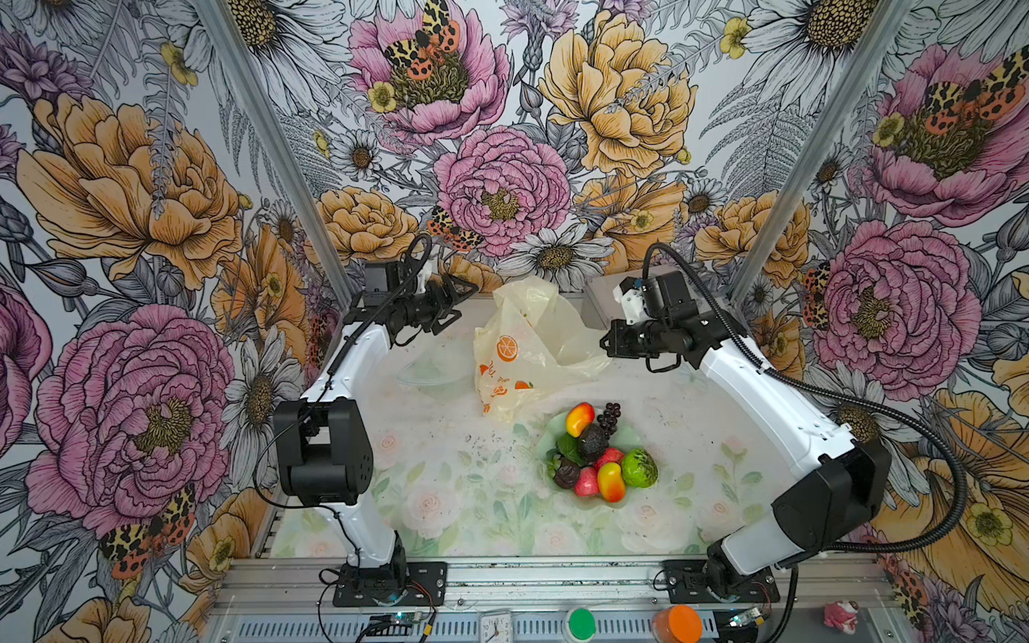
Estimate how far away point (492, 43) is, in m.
0.797
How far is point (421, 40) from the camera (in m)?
0.791
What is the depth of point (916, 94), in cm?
71.1
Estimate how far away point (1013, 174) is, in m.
0.568
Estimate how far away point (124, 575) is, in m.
0.574
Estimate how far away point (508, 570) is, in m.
0.786
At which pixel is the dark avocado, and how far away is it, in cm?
(594, 440), 83.0 cm
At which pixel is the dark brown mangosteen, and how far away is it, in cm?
(567, 475), 80.8 cm
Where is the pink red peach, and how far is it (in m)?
(587, 485), 0.814 m
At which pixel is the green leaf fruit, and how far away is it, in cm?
(568, 446), 86.4 cm
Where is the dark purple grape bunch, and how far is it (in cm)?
(608, 420), 90.5 cm
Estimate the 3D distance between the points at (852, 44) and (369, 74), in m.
0.960
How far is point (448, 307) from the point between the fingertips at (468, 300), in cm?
10.1
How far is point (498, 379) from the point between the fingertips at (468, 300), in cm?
18.3
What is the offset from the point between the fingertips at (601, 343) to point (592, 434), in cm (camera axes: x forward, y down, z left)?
1.7, 18.7, 1.4
